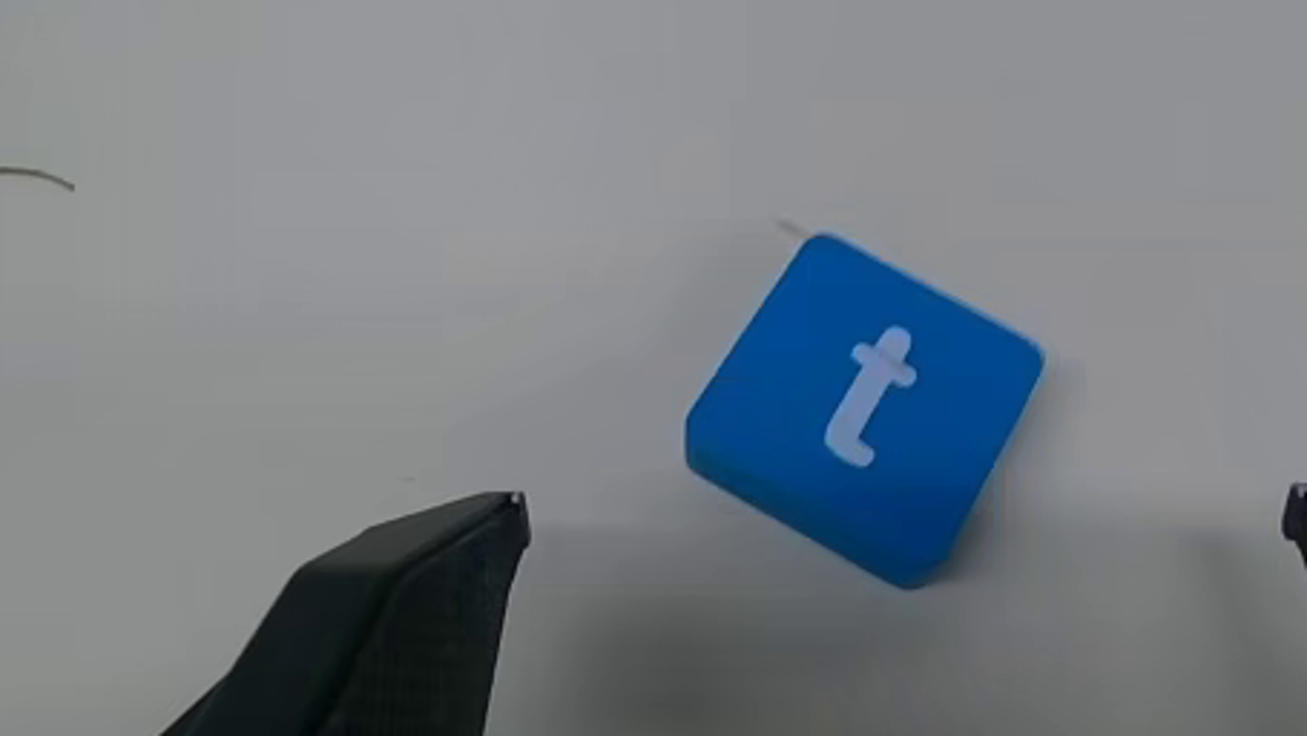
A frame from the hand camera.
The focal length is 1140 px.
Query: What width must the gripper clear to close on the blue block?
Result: Roughly 2.9 centimeters.
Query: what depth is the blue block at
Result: Roughly 11.5 centimeters.
